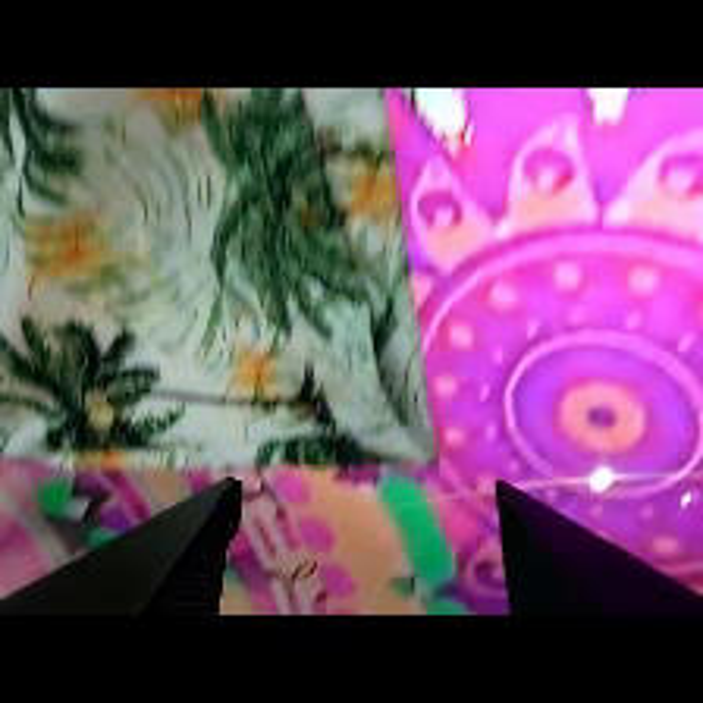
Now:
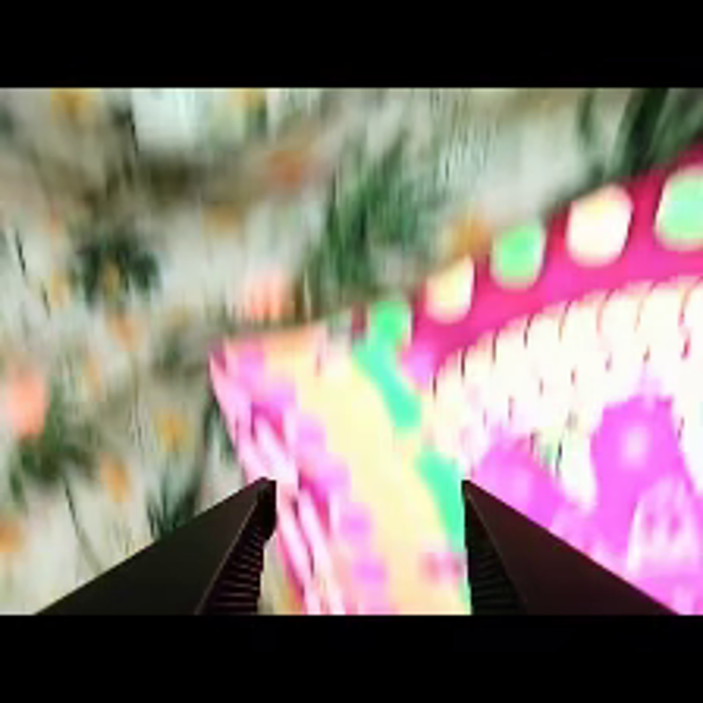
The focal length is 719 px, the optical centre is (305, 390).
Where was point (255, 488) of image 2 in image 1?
on the gripper
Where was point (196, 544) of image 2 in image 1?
on the gripper
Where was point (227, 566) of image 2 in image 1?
on the gripper
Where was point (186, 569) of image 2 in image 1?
on the gripper
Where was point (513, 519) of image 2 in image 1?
on the gripper
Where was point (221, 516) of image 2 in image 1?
on the gripper
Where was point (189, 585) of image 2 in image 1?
on the gripper
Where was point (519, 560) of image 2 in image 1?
on the gripper
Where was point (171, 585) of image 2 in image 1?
on the gripper
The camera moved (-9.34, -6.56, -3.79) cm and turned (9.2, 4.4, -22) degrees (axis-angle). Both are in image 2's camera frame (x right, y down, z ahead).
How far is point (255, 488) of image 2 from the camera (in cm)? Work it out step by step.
Same point in image 1: it moves with the camera, so can't triangulate
Estimated depth ≈ 15.9 cm
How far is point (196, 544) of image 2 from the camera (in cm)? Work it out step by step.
Same point in image 1: it moves with the camera, so can't triangulate
Estimated depth ≈ 12.7 cm
